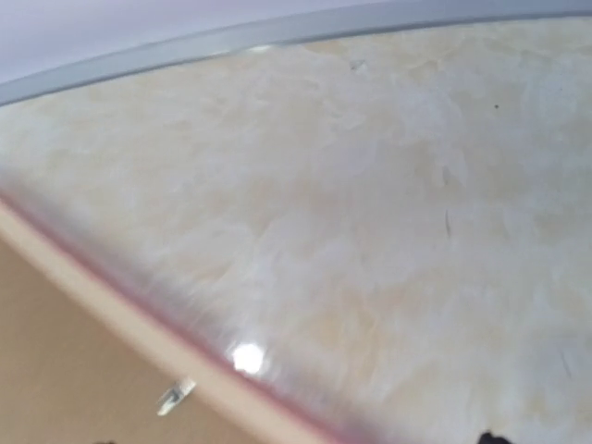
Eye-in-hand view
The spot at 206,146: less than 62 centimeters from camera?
yes

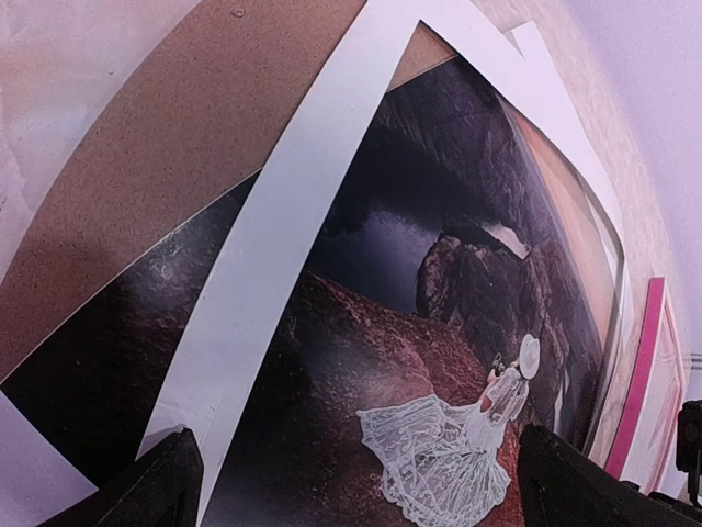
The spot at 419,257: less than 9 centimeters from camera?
no

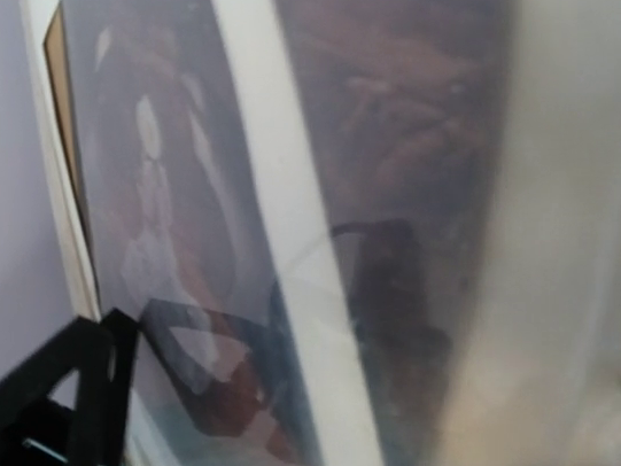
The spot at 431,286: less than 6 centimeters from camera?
no

